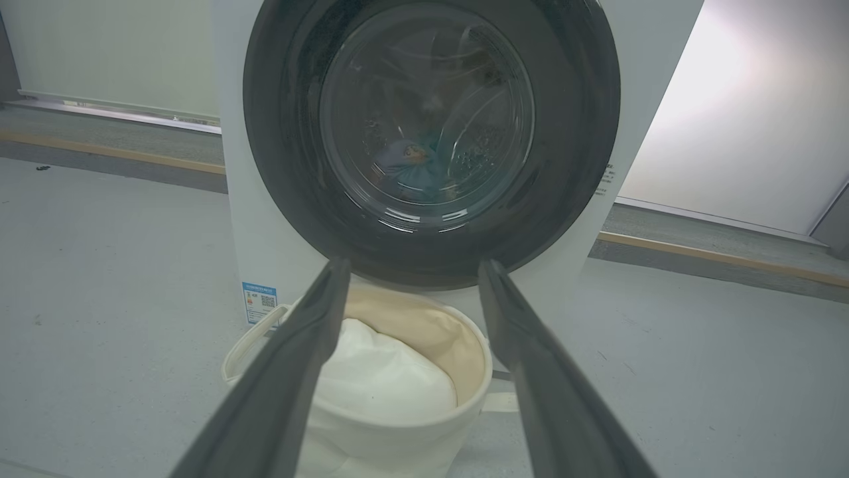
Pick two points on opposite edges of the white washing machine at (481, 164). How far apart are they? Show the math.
Actual span ≈ 59.5 cm
Edges: (226, 164), (630, 164)
Span in the image = 630 − 226 = 404 px
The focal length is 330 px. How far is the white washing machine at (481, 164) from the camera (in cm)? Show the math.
Distance from the camera = focal length × actual span ÷ span in the image = 330 × 59.5 ÷ 404 = 48.6 cm
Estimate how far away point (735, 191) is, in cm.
140.0
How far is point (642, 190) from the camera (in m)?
1.439
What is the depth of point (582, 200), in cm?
44.1
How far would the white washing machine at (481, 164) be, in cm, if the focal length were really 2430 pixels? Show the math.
Distance from the camera = focal length × actual span ÷ span in the image = 2430 × 59.5 ÷ 404 = 357.9 cm
